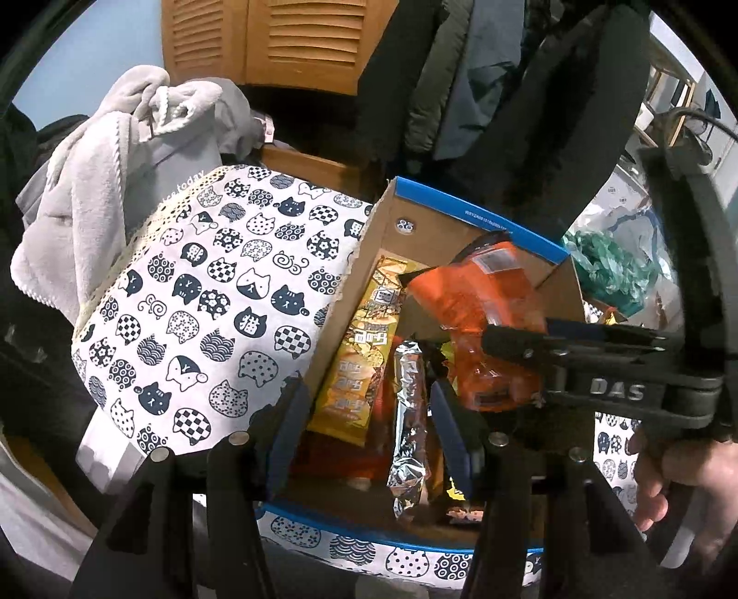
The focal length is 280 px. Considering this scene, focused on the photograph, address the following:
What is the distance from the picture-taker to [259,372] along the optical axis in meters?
0.272

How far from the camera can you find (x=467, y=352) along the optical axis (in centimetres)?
17.2

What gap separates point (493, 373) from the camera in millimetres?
159

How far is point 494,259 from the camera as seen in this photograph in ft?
0.609

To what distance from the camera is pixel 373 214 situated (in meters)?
0.230

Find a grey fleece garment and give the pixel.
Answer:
[92, 175]

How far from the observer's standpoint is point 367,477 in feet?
0.664

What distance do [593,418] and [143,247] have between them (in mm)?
530

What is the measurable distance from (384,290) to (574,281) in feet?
0.699

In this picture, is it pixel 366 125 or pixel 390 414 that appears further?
pixel 366 125

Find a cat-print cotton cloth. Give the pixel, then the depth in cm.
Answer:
[222, 295], 30.2 cm

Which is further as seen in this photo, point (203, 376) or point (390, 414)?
point (203, 376)

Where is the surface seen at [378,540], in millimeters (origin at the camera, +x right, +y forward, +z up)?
(6, 113, -121)

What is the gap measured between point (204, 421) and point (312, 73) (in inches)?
28.43

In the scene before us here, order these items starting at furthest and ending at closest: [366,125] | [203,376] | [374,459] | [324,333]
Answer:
1. [366,125]
2. [203,376]
3. [374,459]
4. [324,333]

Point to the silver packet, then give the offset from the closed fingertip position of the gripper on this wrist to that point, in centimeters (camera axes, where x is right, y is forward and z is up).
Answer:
(408,442), offset (3.1, 6.1, -6.2)

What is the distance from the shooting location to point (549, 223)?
41.7 cm

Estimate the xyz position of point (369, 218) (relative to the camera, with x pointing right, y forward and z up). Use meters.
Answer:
(0.002, 0.226, 0.077)

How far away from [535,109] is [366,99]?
0.350m

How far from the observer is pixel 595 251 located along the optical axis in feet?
1.395
